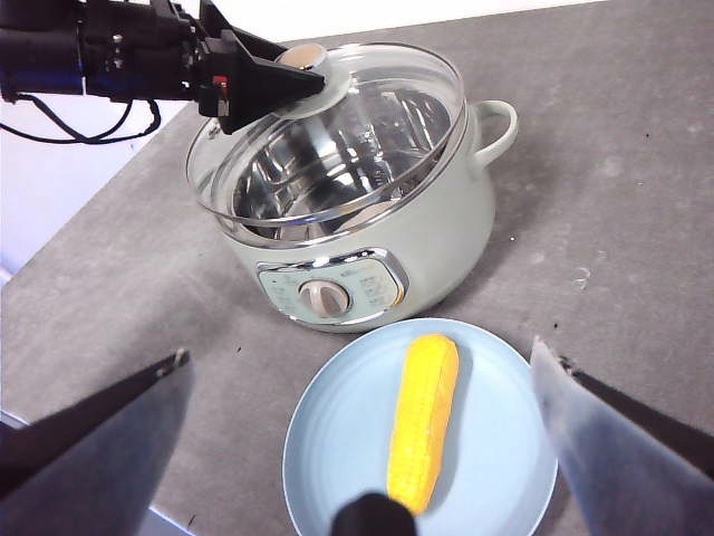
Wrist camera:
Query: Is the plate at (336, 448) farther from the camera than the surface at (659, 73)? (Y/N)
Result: N
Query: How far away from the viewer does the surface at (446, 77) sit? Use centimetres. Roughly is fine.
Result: roughly 43 centimeters
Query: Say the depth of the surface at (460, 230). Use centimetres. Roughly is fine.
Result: roughly 40 centimeters
